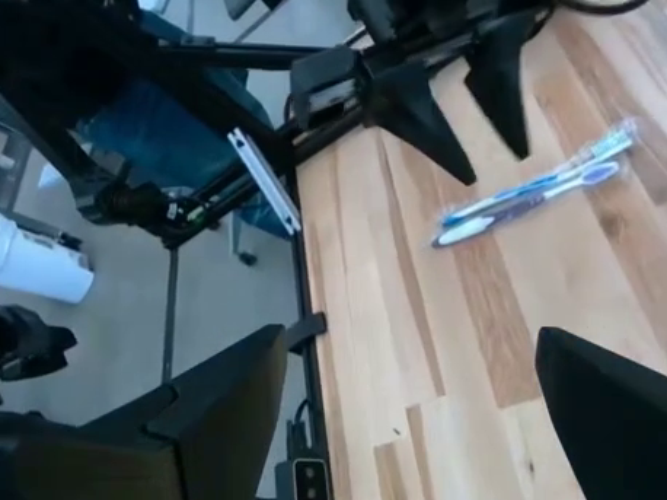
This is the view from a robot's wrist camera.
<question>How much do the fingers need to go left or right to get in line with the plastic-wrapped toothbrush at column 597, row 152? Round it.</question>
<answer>Right: 8 in.</answer>
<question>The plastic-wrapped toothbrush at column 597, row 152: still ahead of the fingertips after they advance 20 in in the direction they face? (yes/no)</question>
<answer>No.</answer>
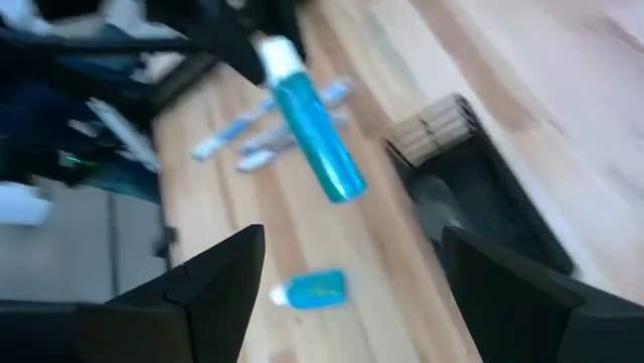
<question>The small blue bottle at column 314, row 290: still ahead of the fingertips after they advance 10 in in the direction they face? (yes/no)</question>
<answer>No.</answer>
